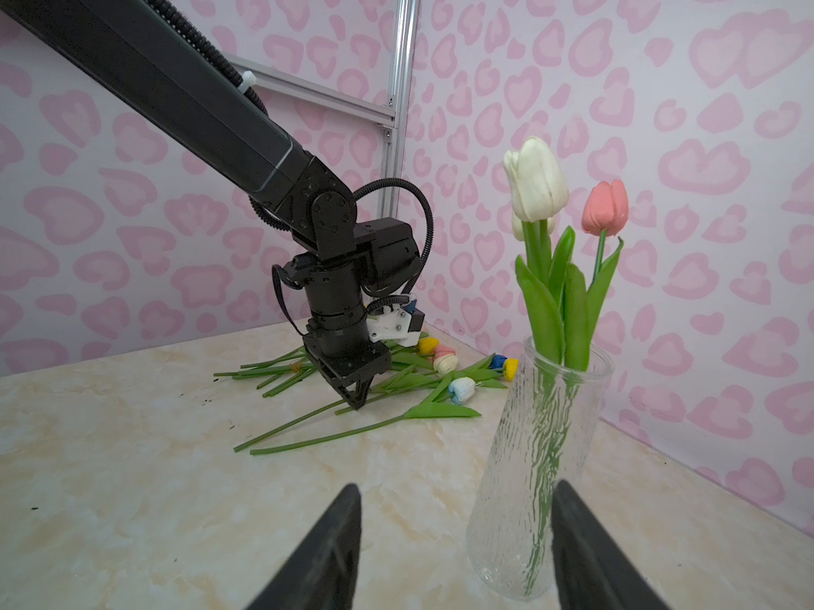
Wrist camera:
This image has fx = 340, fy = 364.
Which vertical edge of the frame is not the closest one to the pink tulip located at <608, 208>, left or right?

left

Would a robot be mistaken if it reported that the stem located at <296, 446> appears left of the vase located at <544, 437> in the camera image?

no

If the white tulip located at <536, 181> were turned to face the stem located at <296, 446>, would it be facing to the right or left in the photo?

left

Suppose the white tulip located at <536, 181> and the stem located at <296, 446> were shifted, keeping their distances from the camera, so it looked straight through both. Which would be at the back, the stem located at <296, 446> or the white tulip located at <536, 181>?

the stem

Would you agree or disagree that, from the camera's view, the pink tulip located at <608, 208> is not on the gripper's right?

disagree

